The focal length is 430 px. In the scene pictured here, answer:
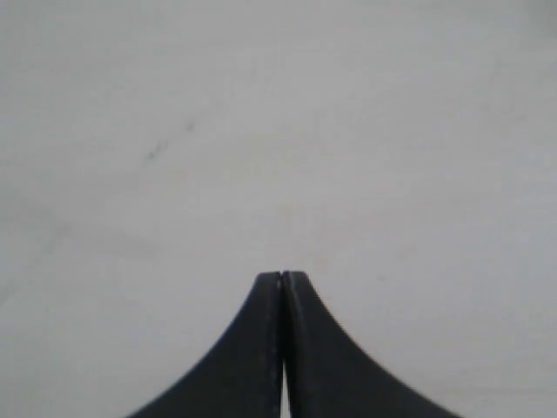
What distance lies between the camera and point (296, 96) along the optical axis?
10.60 inches

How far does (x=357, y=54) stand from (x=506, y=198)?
4.87 inches

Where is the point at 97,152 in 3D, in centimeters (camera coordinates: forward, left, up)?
(27.3, 11.3, 2.3)

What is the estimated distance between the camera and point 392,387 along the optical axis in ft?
0.215

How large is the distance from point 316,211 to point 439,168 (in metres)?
0.073

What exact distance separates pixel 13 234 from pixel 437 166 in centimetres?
25.1

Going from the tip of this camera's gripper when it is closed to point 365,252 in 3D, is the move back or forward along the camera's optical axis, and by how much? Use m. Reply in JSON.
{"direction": "forward", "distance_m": 0.108}

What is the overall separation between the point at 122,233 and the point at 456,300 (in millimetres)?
184

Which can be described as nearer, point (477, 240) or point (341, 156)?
point (477, 240)

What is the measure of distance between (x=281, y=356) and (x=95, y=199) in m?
0.201

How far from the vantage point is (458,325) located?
0.684ft

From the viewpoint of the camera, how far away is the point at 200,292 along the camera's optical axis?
0.758 ft

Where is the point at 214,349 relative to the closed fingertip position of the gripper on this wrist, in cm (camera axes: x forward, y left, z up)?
(-4.0, 1.3, 0.2)

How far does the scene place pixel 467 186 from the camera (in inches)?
9.20

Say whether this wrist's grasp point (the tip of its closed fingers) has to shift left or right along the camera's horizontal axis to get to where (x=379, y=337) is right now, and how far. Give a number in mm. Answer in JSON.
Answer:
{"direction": "right", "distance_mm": 48}

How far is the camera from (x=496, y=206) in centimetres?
22.7

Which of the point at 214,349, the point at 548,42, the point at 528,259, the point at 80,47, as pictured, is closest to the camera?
the point at 214,349

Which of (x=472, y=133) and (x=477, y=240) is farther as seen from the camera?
(x=472, y=133)

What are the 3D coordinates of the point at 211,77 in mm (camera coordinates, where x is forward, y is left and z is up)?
(282, 43, 74)

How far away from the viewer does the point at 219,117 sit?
27.1 centimetres

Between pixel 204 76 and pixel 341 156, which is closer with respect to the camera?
pixel 341 156

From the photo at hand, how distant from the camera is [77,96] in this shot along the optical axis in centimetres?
29.1

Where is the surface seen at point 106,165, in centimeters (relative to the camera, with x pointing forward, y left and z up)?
(26.8, 10.6, 1.5)

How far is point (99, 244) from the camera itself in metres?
0.249

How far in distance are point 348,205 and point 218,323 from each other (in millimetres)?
94

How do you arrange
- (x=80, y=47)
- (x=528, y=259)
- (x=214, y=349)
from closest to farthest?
1. (x=214, y=349)
2. (x=528, y=259)
3. (x=80, y=47)

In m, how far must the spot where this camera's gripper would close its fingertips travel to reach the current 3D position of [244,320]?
0.032
